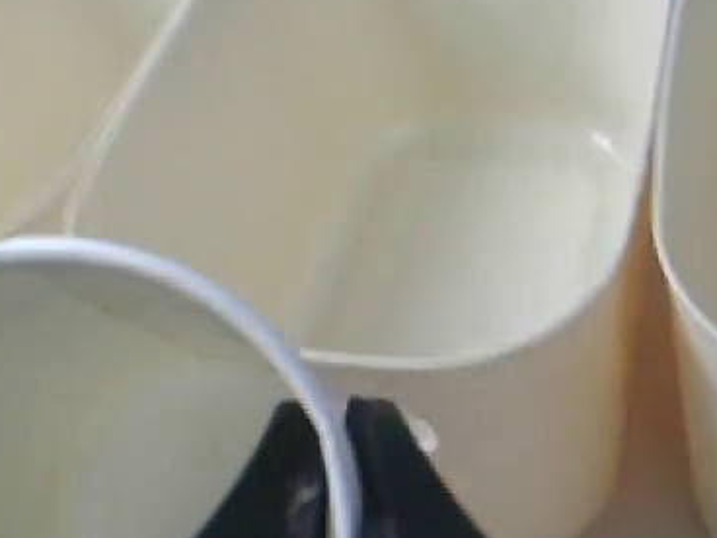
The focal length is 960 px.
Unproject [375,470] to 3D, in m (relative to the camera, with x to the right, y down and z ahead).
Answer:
(0.002, 0.020, 0.098)

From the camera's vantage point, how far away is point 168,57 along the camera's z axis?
355 millimetres

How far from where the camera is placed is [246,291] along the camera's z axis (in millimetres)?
412

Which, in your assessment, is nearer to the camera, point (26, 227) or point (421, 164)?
point (26, 227)

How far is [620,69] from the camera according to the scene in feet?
1.401

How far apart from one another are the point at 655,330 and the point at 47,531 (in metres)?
0.284

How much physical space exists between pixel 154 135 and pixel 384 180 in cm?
16.3

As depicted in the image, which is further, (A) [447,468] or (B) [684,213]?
(A) [447,468]

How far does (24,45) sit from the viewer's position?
0.522 meters

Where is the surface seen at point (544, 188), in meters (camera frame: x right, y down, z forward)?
(0.088, -0.039, 0.456)

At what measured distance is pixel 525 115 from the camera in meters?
0.478

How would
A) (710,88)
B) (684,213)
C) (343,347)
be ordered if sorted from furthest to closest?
(343,347)
(710,88)
(684,213)

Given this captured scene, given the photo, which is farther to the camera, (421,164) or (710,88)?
(421,164)

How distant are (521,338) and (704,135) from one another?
11.3 centimetres

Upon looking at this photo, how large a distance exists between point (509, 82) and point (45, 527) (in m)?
0.368

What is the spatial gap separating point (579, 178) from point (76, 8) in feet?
0.953

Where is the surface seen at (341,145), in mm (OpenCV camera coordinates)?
(-8, -63, 482)

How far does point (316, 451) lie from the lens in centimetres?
10.2

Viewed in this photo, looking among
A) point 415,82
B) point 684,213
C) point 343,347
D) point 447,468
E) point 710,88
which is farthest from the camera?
point 415,82

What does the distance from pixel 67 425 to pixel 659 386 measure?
0.284 meters

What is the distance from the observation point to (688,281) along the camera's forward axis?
0.802 feet

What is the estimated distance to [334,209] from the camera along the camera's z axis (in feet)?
1.555

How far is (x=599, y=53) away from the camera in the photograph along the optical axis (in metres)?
0.432
